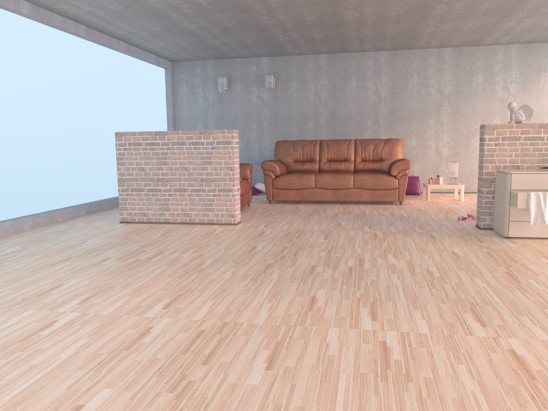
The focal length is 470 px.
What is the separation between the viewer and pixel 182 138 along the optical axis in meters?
5.29

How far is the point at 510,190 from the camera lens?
174 inches

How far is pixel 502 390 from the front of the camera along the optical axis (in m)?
1.70

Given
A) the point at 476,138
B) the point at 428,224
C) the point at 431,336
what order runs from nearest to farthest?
the point at 431,336 → the point at 428,224 → the point at 476,138

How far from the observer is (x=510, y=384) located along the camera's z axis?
68.4 inches

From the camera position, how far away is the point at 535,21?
635 centimetres

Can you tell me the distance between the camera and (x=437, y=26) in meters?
6.54

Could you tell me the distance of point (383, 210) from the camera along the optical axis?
6292 millimetres

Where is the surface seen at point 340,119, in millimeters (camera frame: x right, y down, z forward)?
(1194, -1549, 8505)

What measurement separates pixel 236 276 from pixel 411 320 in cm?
126

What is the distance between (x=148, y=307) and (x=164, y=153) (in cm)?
301

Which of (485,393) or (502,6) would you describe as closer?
(485,393)

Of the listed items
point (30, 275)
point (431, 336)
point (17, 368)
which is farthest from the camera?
point (30, 275)

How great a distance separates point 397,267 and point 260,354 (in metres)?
1.67

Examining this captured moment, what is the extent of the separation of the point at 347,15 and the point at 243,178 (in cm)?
253

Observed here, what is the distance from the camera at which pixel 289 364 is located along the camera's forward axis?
6.30 ft

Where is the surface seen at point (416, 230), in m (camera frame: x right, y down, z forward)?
(1.44, 0.26, 4.80)

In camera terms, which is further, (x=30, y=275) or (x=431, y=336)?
(x=30, y=275)

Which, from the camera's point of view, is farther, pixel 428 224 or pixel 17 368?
pixel 428 224

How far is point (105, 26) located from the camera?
6.27 m

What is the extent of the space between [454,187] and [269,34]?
3.59m

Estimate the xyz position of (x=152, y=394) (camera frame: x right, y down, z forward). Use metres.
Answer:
(-0.44, 0.68, 1.70)

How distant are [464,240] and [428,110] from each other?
14.6ft
